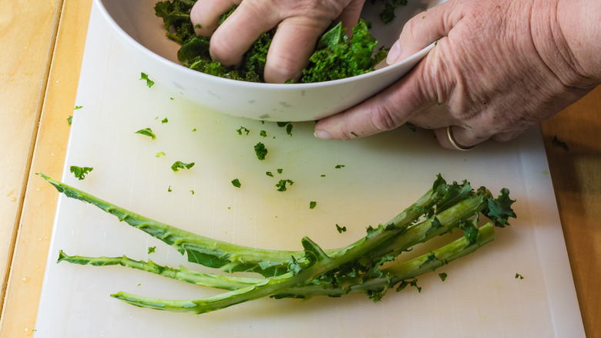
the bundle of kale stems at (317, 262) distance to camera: 418 mm
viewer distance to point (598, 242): 477 mm
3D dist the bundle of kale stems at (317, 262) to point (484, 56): 156 mm
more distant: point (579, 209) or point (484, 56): point (579, 209)
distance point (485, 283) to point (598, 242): 88 mm
